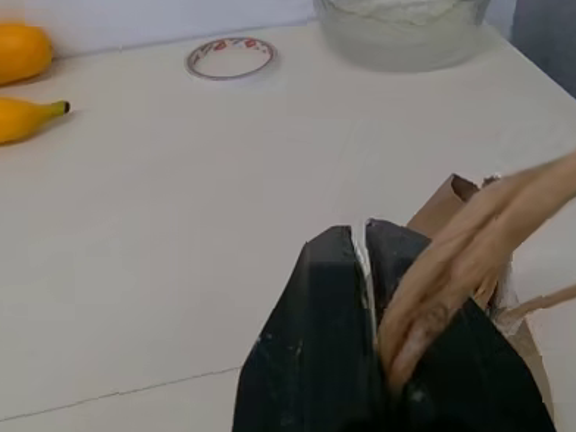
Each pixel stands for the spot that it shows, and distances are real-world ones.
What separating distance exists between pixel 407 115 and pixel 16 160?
327mm

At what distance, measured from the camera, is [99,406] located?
29.5 cm

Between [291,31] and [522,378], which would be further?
[291,31]

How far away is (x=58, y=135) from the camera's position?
1.623 ft

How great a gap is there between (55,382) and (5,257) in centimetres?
11.7

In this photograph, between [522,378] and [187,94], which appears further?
[187,94]

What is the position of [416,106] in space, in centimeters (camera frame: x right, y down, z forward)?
(11.3, -9.7, 50.3)

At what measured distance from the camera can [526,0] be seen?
639mm

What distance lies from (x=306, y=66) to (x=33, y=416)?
401mm

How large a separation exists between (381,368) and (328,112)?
45.5cm

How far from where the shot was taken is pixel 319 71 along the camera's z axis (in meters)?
0.564

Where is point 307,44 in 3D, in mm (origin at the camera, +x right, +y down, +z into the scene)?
(21, -183, 609)

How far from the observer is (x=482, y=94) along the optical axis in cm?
51.4

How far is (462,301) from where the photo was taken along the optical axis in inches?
2.67

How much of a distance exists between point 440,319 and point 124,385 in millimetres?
270

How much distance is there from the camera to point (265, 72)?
1.865 ft

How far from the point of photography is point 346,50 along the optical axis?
1.869ft

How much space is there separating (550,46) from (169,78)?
0.413 m

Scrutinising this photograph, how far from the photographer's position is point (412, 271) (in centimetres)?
6.9

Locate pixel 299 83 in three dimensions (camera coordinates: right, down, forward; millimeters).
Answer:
(11, -127, 548)
